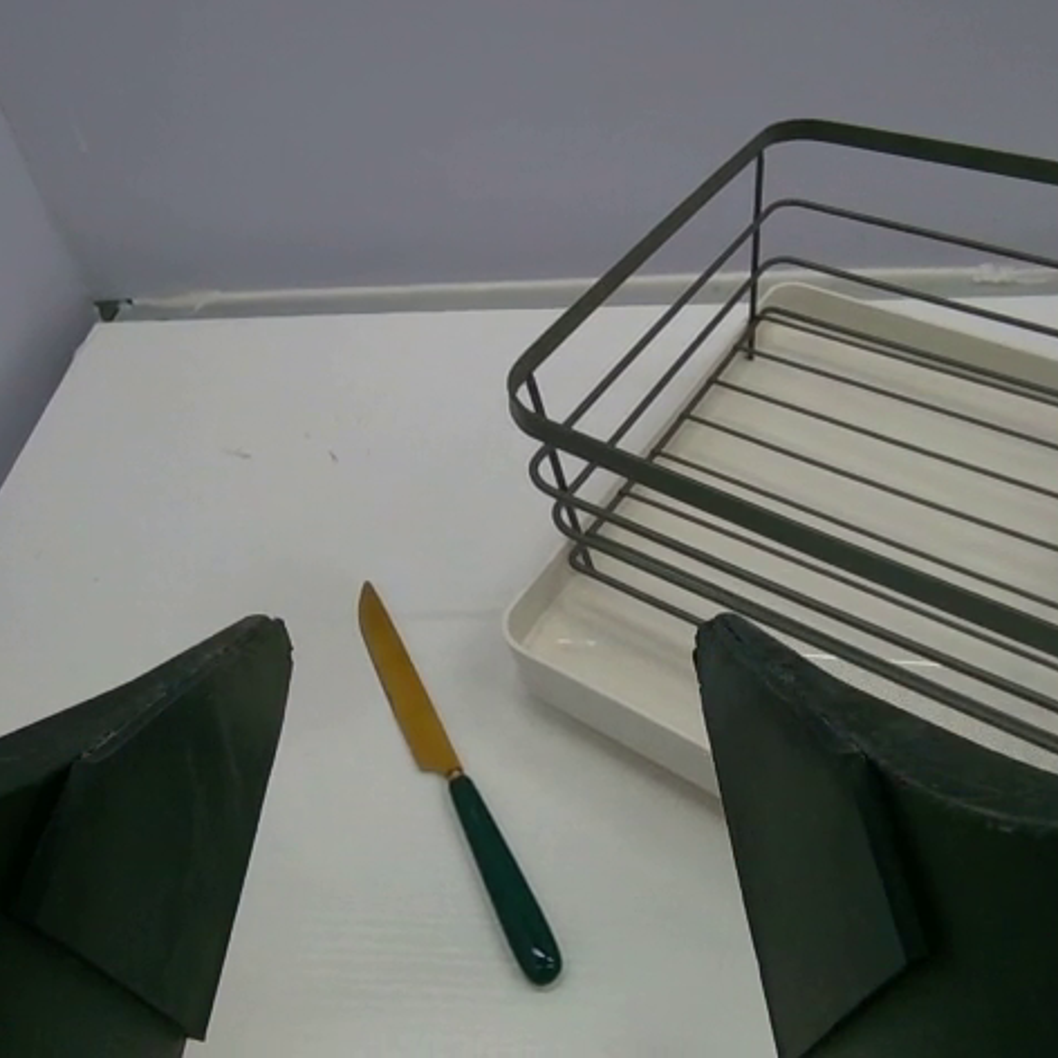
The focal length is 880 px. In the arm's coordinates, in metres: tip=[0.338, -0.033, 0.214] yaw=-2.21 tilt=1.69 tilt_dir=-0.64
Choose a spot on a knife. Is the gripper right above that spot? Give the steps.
Knife: at (525, 929)
Going straight down, the gripper lands at: (536, 1009)
Gap right in the image ≈ -0.003 m
Gap up in the image ≈ 0.023 m
Image right, in the arm's axes = (cos(yaw), sin(yaw)) = (cos(-2.21), sin(-2.21)) = (-0.597, -0.803)
Image up, in the arm's axes = (-sin(yaw), cos(yaw)) = (0.803, -0.597)
Move = gap right × image right + gap up × image up = -0.003 × (-0.597, -0.803) + 0.023 × (0.803, -0.597) = (0.020, -0.011) m
Target = tip + move = (0.338, -0.033) + (0.020, -0.011) = (0.358, -0.044) m
Distance to move = √(0.020² + (-0.011)²) = 0.023 m
Lined up (within 0.02 m)? 0.023 ≥ 0.02, so no
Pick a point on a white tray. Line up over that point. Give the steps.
White tray: at (604, 655)
Going straight down, the gripper lands at: (536, 1009)
Gap right in the image ≈ 0.030 m
Gap up in the image ≈ 0.123 m
Image right, in the arm's axes = (cos(yaw), sin(yaw)) = (cos(-2.21), sin(-2.21)) = (-0.597, -0.803)
Image up, in the arm's axes = (-sin(yaw), cos(yaw)) = (0.803, -0.597)
Move = gap right × image right + gap up × image up = 0.030 × (-0.597, -0.803) + 0.123 × (0.803, -0.597) = (0.081, -0.098) m
Target = tip + move = (0.338, -0.033) + (0.081, -0.098) = (0.419, -0.131) m
Distance to move = √(0.081² + (-0.098)²) = 0.127 m
Lined up before the move (within 0.02 m)? 0.127 ≥ 0.02, so no
